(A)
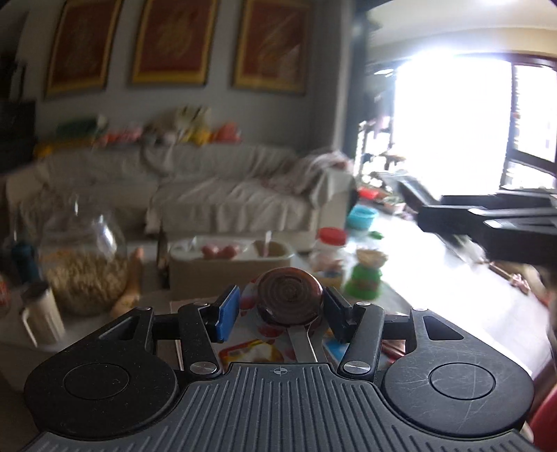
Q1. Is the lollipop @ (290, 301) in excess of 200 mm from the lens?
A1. no

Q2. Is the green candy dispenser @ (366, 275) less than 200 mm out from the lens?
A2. no

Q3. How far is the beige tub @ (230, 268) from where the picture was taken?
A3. about 463 mm

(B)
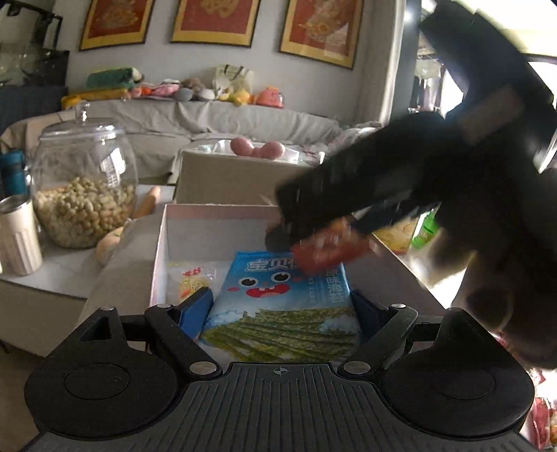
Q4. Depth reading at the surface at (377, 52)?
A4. about 1691 mm

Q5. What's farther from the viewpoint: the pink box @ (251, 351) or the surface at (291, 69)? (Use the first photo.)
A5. the surface at (291, 69)

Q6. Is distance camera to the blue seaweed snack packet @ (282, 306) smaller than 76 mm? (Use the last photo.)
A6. no

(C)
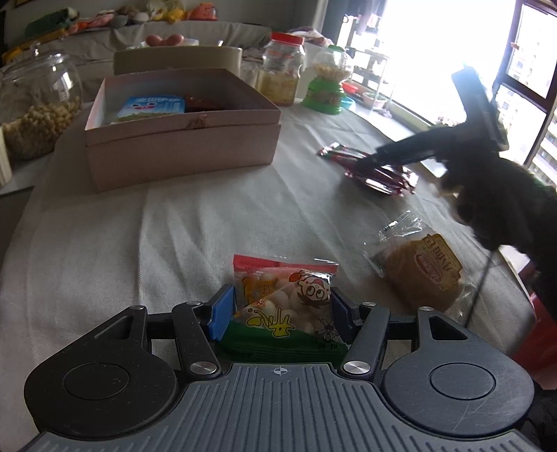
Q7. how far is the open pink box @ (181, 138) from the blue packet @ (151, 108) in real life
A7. about 106 mm

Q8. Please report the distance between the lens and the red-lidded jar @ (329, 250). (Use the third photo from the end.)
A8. about 533 mm

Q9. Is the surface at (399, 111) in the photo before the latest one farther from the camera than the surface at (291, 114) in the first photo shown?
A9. no

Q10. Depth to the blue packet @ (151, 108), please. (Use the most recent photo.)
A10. about 269 mm

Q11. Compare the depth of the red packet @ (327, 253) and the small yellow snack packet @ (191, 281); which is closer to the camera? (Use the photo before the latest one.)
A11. the red packet

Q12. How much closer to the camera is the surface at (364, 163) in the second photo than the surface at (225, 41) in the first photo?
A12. 1746 mm

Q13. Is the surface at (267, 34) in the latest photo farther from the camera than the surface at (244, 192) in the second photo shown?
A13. yes

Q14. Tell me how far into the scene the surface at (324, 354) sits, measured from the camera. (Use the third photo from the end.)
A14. about 402 mm

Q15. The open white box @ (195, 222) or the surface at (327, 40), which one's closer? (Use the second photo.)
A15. the open white box @ (195, 222)

